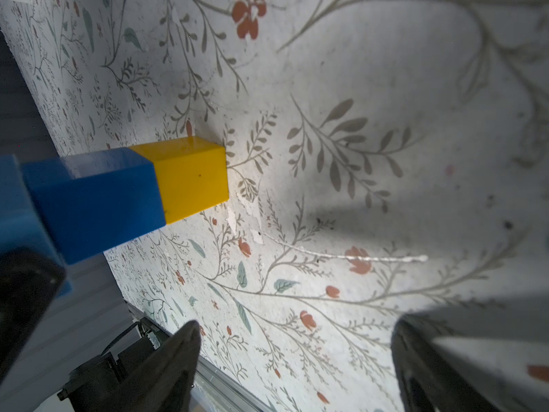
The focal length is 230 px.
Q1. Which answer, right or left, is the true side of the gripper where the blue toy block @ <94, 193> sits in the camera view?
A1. left

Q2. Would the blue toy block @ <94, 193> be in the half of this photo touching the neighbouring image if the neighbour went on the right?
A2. no

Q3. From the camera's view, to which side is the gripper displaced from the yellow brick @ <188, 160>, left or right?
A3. right

